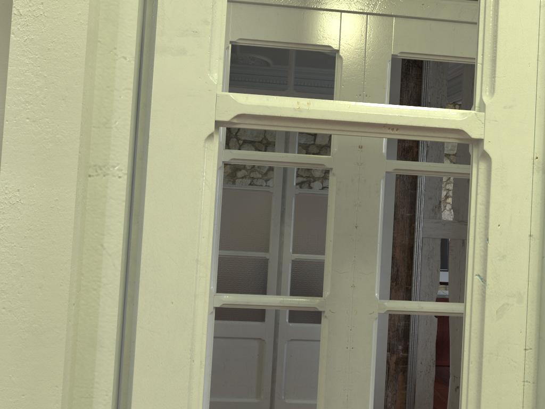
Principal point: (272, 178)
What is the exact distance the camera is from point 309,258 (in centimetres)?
295

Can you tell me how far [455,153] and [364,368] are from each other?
514 centimetres

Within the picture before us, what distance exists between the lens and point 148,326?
557mm

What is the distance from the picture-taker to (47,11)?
1.70 ft

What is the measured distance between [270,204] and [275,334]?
2.68ft

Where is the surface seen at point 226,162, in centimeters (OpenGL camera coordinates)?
(-14, 5, -144)

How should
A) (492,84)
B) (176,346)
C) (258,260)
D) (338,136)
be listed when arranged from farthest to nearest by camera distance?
(258,260), (338,136), (492,84), (176,346)

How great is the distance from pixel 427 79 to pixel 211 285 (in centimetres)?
223

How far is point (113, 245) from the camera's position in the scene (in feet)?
1.83

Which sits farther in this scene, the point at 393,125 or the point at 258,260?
the point at 258,260

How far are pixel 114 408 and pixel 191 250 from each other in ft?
0.70

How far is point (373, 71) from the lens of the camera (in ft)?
4.81

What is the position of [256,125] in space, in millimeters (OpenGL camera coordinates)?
(-20, 66, -586)

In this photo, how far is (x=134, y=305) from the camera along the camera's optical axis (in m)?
0.58

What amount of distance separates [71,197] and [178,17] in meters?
0.25

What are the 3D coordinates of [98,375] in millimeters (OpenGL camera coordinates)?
(-203, -231, -552)

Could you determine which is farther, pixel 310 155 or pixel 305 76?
pixel 305 76

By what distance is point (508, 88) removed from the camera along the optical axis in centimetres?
60

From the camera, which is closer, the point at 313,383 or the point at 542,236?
the point at 542,236

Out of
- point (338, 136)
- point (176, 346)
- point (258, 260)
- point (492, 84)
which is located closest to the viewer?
point (176, 346)

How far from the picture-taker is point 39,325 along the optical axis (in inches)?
20.1

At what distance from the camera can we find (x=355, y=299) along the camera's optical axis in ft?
4.74

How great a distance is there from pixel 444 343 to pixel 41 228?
4.50 m
